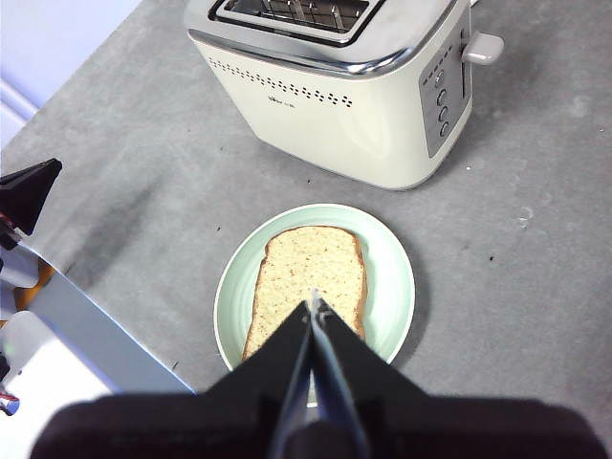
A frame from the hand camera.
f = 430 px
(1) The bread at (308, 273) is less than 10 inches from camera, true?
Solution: no
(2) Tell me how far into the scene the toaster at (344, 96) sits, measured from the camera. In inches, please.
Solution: roughly 13.6 inches
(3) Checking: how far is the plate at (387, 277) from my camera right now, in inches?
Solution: roughly 16.2 inches
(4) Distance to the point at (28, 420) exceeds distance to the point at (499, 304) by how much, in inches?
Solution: roughly 3.7 inches
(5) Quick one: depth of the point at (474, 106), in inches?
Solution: roughly 19.1 inches
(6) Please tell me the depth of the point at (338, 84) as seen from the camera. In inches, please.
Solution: roughly 13.2 inches
